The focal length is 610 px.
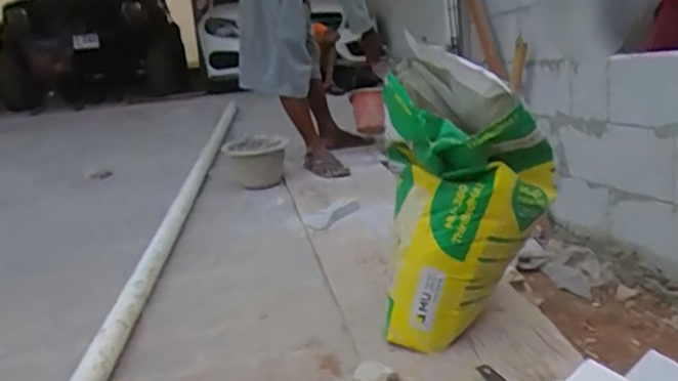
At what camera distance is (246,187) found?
2208mm

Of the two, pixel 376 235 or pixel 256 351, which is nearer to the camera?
pixel 256 351

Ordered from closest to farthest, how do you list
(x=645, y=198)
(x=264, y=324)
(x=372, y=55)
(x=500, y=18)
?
(x=264, y=324) < (x=645, y=198) < (x=500, y=18) < (x=372, y=55)

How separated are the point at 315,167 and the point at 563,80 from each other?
3.116 feet

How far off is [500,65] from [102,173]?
1793 millimetres

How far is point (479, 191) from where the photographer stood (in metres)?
1.098

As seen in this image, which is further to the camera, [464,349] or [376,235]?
[376,235]

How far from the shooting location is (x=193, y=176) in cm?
218.7

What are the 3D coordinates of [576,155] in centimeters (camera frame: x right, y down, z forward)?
(81.5, -12.1, 210.6)

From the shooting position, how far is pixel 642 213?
182.4 centimetres

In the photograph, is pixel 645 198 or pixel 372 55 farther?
pixel 372 55

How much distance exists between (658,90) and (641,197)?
13.64 inches

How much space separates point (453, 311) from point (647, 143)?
92.3cm

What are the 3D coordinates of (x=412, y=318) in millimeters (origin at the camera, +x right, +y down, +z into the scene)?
(140, 244, 1172)

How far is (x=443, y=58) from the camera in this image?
1.163 metres

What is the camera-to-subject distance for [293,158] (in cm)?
236.2

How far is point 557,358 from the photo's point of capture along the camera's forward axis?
3.766ft

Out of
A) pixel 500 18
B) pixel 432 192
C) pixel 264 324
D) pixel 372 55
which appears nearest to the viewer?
pixel 432 192

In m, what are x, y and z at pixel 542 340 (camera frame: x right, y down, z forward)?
(0.389, 0.287, 1.171)

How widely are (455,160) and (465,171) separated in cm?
3.2

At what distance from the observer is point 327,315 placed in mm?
1386

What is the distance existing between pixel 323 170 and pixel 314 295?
953 mm

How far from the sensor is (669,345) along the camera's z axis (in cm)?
149.6
